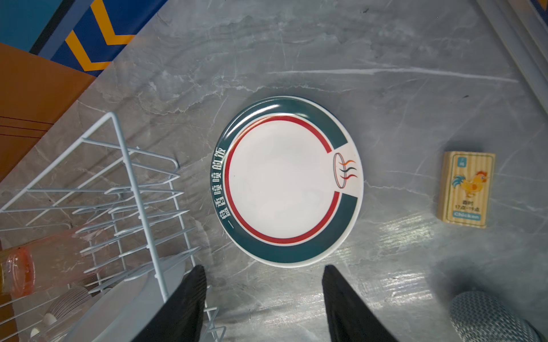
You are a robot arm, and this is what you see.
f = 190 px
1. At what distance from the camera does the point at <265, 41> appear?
24.8 cm
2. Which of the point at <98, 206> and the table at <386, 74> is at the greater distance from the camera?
The point at <98, 206>
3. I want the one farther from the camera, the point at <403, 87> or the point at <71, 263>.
The point at <71, 263>
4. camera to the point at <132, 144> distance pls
34.6 cm
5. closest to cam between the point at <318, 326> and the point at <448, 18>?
The point at <448, 18>
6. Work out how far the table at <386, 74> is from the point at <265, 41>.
14.8 cm
